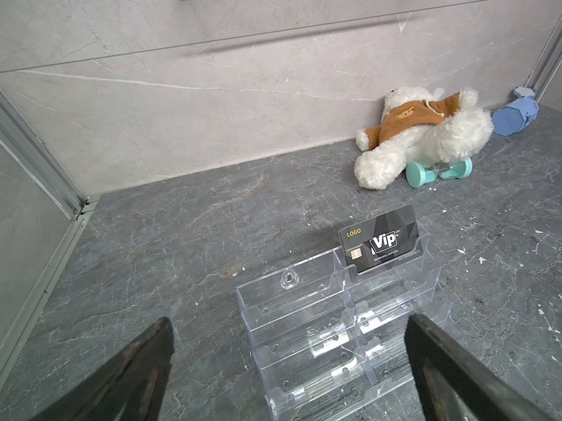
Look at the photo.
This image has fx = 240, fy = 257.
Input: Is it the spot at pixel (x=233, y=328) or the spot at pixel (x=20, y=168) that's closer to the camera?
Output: spot at pixel (x=233, y=328)
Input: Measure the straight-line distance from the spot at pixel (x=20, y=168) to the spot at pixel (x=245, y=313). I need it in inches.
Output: 20.6
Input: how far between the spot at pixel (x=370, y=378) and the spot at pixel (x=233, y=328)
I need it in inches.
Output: 6.3
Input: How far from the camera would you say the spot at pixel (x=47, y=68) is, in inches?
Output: 15.6
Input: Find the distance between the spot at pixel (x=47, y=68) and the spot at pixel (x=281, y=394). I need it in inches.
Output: 22.5
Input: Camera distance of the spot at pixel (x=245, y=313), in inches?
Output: 8.6
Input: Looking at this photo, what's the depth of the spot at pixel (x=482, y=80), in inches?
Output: 22.8
